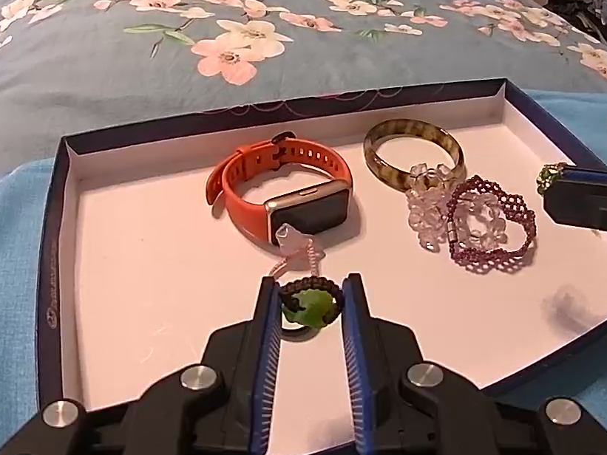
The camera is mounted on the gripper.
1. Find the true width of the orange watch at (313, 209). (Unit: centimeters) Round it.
My estimate is 7 centimeters.
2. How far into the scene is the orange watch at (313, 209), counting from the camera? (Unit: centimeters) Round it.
21 centimeters.
